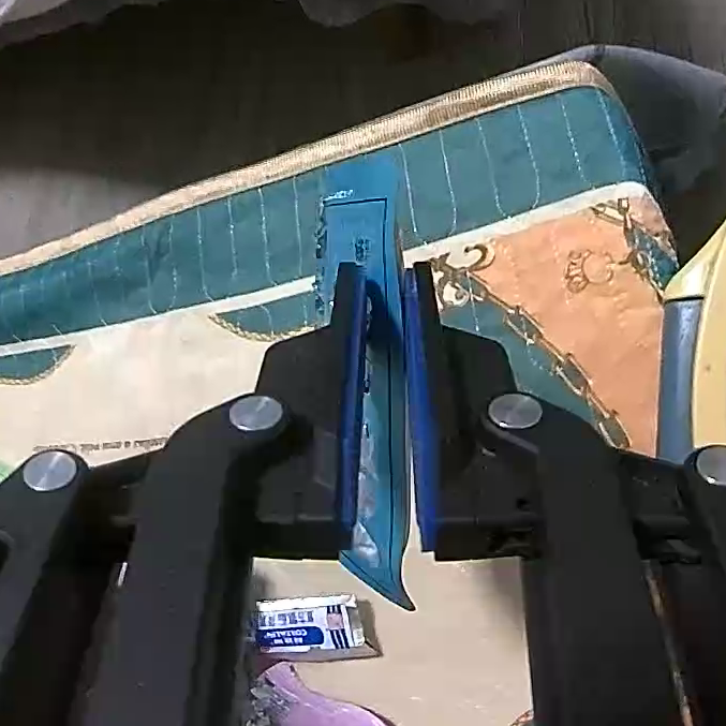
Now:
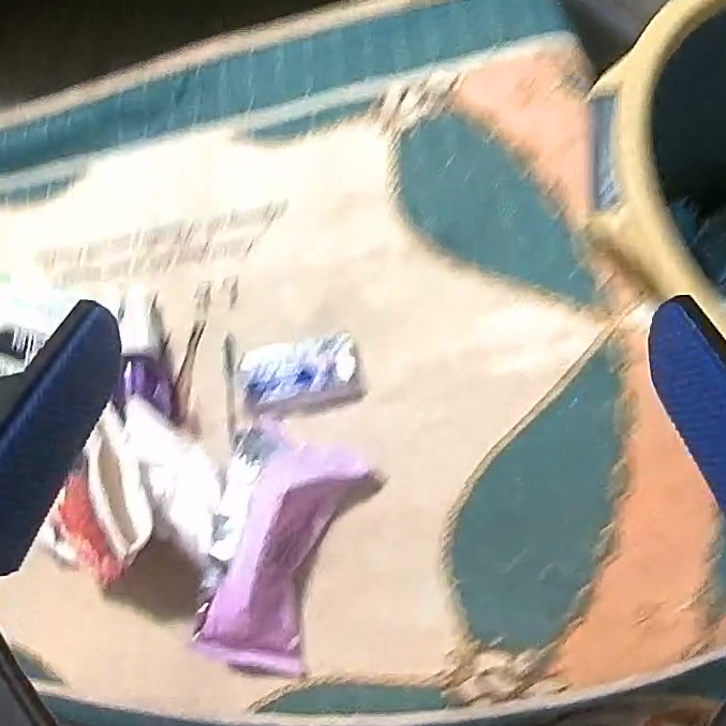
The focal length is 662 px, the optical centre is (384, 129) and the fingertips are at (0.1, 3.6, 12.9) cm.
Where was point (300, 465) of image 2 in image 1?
out of view
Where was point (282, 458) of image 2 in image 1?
[295, 713]
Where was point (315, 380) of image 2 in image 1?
[327, 639]
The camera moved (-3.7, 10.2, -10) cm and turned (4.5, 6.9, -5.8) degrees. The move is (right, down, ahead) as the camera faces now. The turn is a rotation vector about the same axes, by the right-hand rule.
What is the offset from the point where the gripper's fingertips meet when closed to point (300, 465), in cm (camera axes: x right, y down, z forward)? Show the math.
Same point in image 1: out of view, so can't triangulate
Depth by eye ≈ 25.0 cm
Right of the camera ≈ -3.5 cm
Down from the camera ≈ 14.1 cm
From the fingertips = (right, down, depth) - fingertips = (-3.5, 14.1, 25.0) - (0.1, 3.6, 12.9) = (-3.6, 10.5, 12.1) cm
Would closing now pinch that exact spot? no
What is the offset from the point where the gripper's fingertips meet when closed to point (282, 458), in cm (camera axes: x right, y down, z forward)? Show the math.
Same point in image 1: (295, 713)
Lens distortion: too large to triangulate
Depth by eye ≈ 25.5 cm
Right of the camera ≈ -4.3 cm
Down from the camera ≈ 14.0 cm
From the fingertips = (right, down, depth) - fingertips = (-4.3, 14.0, 25.5) - (0.1, 3.6, 12.9) = (-4.4, 10.4, 12.6) cm
Would closing now pinch that exact spot? no
